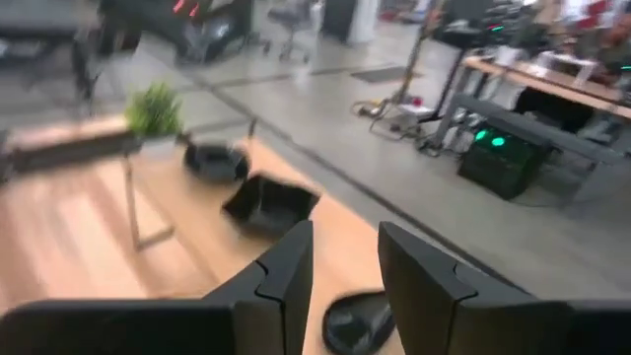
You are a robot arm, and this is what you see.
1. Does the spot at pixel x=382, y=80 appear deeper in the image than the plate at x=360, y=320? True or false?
True
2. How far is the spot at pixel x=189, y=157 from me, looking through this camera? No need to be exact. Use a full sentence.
In this image, the depth of the spot at pixel x=189, y=157 is roughly 446 mm.
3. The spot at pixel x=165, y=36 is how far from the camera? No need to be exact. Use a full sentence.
As far as I can tell, the spot at pixel x=165, y=36 is 342 mm from the camera.
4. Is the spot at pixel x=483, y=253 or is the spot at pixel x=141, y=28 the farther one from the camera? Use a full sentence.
Checking the spot at pixel x=483, y=253 against the spot at pixel x=141, y=28, the farther from the camera turns out to be the spot at pixel x=483, y=253.
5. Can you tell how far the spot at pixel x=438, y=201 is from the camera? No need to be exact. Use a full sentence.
From the lens, the spot at pixel x=438, y=201 is about 2545 mm away.
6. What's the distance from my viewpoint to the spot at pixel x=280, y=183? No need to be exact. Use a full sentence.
As far as I can tell, the spot at pixel x=280, y=183 is 403 mm from the camera.
